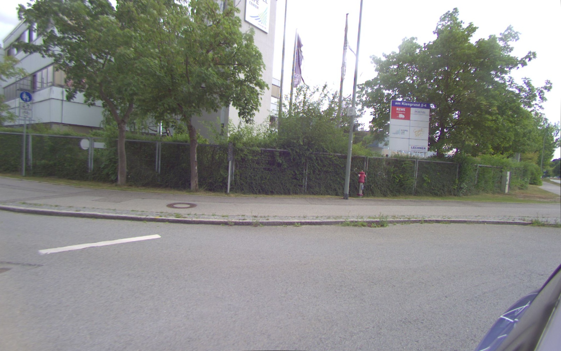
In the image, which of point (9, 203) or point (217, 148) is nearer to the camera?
point (9, 203)

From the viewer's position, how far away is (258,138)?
10205mm

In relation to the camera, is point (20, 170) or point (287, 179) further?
point (20, 170)

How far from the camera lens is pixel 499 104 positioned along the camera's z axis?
13.5m

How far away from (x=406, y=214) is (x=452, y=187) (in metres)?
8.05

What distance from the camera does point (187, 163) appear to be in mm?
10632

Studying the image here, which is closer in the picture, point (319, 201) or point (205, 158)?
point (319, 201)

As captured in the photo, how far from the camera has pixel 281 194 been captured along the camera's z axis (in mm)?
10756

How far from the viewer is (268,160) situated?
11.1m

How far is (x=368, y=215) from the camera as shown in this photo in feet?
26.3

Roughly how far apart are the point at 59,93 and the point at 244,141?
64.8ft

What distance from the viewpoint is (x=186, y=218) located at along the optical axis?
647 cm

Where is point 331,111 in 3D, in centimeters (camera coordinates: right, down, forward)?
(221, -237, 1167)

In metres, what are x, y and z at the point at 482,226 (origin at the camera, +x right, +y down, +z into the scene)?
(5.48, 1.38, 7.72)

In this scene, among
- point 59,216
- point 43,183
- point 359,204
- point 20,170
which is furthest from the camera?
point 20,170

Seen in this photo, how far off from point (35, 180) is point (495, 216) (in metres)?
15.9

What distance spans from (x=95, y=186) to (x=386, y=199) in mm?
10479

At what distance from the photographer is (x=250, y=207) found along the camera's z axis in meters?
7.88

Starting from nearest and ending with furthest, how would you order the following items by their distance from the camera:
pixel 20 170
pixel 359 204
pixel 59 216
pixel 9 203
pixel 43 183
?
pixel 59 216 → pixel 9 203 → pixel 359 204 → pixel 43 183 → pixel 20 170

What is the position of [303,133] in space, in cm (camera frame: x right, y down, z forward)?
(104, -144, 1122)

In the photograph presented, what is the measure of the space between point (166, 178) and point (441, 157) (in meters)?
12.9

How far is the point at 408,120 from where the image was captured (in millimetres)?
14392

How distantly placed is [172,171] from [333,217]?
6.60m
